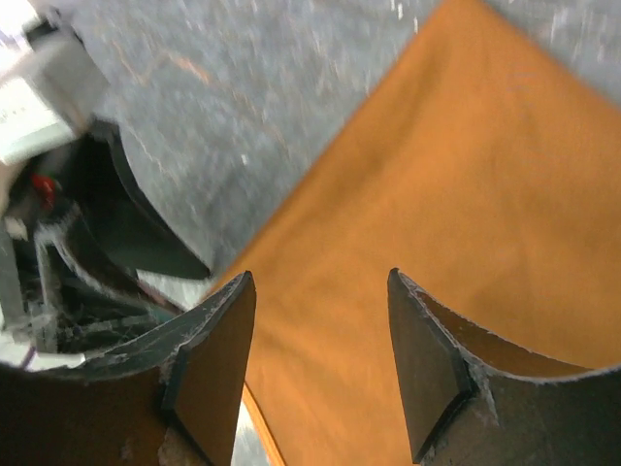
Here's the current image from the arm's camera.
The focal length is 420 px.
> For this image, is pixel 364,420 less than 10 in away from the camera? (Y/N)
Y.
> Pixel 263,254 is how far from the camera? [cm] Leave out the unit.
26.3
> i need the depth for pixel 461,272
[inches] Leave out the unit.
7.2
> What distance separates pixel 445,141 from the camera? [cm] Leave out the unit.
18.9
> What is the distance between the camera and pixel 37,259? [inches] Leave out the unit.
7.5
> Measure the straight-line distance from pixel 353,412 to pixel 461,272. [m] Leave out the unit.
0.091
